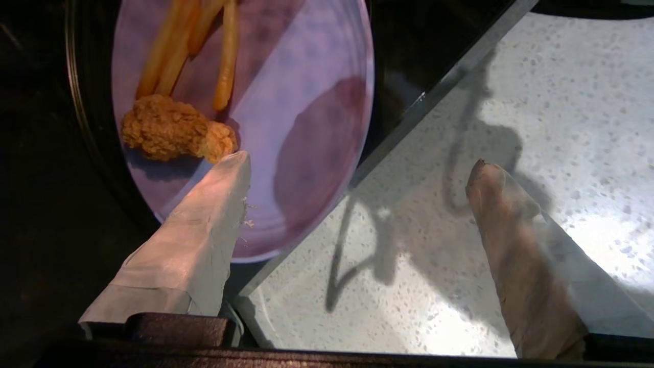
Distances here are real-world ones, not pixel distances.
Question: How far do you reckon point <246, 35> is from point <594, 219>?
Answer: roughly 222 mm

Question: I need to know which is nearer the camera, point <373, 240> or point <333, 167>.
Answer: point <333, 167>

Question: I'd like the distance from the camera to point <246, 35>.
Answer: roughly 200 mm

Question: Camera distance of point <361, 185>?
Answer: roughly 233 mm

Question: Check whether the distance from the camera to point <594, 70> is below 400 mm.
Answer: yep

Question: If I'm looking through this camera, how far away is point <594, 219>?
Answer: roughly 173 mm

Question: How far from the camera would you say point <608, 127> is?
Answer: roughly 166 mm

